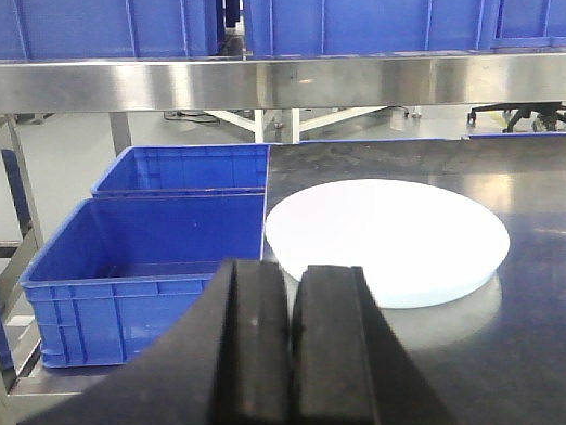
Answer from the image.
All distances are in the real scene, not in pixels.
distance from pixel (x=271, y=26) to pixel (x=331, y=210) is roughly 11.9 in
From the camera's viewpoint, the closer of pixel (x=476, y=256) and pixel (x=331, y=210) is pixel (x=476, y=256).
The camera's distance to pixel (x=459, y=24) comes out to 26.4 in.
